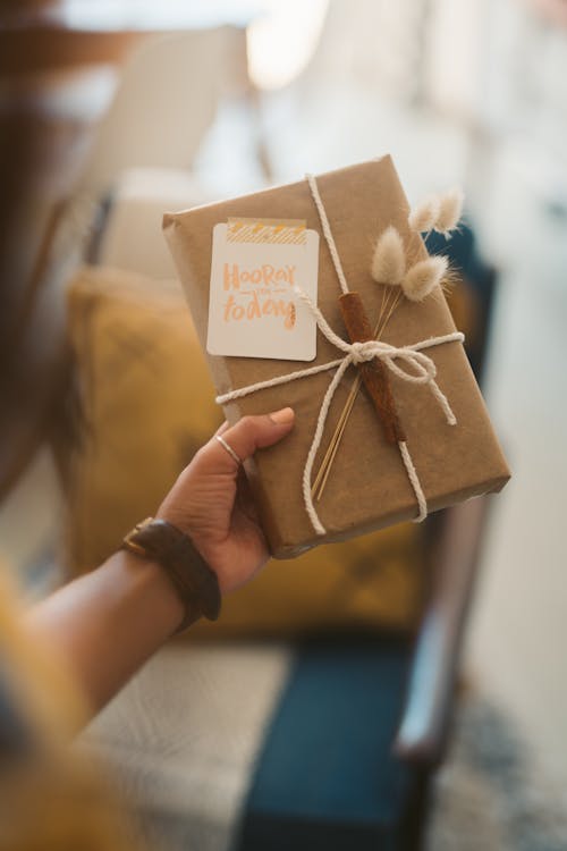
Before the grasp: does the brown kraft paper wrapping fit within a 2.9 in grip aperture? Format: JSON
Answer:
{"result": false}
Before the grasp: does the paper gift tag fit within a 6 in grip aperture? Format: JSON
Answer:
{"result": true}
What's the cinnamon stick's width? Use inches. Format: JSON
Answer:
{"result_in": 0.5}
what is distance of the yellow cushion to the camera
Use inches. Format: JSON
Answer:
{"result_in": 36.9}
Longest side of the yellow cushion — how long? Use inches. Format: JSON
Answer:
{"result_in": 14.9}
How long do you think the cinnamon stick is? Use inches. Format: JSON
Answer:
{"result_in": 3.6}
